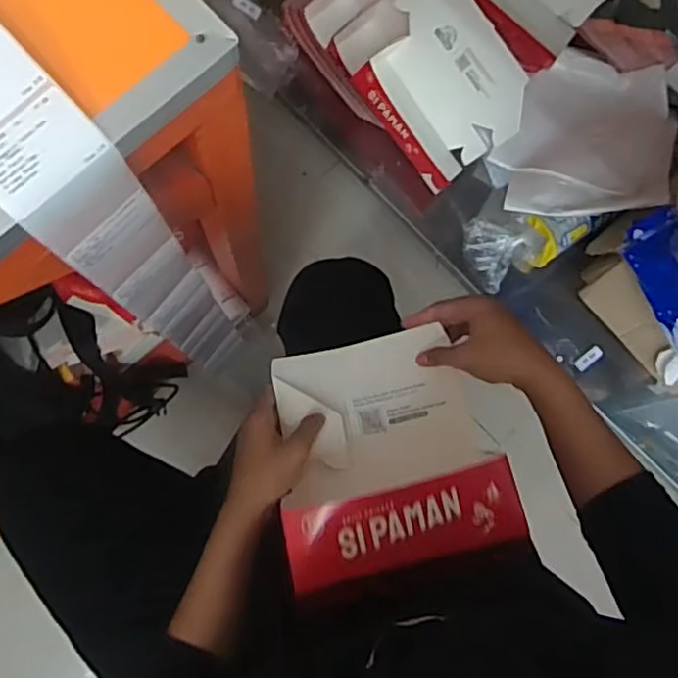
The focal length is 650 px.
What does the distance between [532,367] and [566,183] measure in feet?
1.970

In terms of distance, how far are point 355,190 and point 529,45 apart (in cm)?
39.3

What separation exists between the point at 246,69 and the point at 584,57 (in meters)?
0.572

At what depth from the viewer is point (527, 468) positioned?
1.791 feet

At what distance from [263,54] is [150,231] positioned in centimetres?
76.0

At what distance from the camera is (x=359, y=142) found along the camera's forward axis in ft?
3.989

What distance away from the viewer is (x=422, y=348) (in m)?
0.597

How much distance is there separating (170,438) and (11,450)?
1.248 ft

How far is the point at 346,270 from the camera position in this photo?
2.501ft

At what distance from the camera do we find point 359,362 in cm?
60.2

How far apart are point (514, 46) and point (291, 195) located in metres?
0.468

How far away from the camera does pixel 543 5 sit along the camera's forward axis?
42.51 inches

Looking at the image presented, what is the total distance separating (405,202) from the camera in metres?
1.239

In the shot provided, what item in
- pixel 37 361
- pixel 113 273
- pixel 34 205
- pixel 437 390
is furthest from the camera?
pixel 37 361

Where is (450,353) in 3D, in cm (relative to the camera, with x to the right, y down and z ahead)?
(10.0, 1.3, 58.5)

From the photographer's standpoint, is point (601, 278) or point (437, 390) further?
point (601, 278)

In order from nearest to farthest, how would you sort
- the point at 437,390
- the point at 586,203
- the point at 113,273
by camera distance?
the point at 113,273 → the point at 437,390 → the point at 586,203

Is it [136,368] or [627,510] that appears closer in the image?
[627,510]

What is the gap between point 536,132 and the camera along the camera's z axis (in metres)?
1.066

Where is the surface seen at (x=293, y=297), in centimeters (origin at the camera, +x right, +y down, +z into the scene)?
(-5.4, -4.9, 76.8)

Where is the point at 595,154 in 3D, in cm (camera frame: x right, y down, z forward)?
(41.6, -30.0, 104.6)

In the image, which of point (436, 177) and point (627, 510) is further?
point (436, 177)

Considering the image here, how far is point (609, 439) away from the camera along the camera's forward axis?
51.2 centimetres
